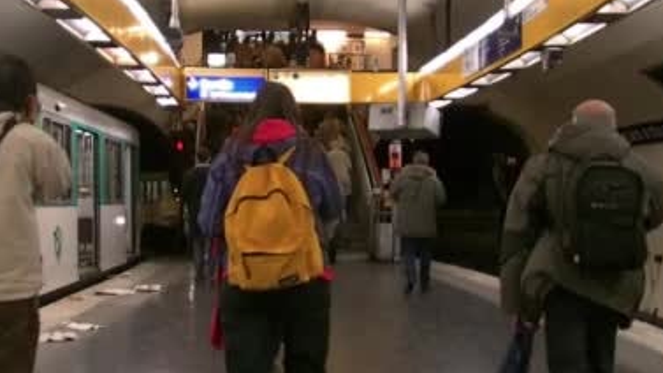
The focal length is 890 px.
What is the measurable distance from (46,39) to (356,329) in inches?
198

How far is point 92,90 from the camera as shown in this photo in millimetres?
13866

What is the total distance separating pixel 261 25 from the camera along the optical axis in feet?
57.8

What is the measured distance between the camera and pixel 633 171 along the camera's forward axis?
11.2 feet

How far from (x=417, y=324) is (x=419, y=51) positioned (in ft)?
35.6

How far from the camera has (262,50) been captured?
17.9m

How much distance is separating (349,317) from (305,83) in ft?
23.3

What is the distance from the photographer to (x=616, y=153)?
11.5ft

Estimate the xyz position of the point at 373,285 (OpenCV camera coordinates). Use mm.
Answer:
(525, 1241, 11305)

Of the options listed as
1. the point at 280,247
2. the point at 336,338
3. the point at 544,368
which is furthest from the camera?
the point at 336,338

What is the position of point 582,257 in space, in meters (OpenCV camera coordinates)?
(0.92, 0.26, 3.35)

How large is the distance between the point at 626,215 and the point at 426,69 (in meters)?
10.4

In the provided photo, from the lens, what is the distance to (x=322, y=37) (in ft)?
70.0

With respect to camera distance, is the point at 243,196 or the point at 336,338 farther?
the point at 336,338

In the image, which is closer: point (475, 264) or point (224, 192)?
point (224, 192)

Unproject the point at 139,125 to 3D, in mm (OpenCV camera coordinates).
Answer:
(-4339, -1372, 20049)

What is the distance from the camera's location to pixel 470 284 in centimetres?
1152

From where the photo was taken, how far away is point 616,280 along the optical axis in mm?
3410

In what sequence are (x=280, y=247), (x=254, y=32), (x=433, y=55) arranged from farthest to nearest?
1. (x=254, y=32)
2. (x=433, y=55)
3. (x=280, y=247)

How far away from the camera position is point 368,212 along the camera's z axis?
58.5ft

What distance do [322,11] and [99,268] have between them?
6148 mm

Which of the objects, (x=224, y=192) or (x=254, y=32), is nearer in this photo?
(x=224, y=192)

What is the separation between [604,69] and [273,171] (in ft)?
24.5
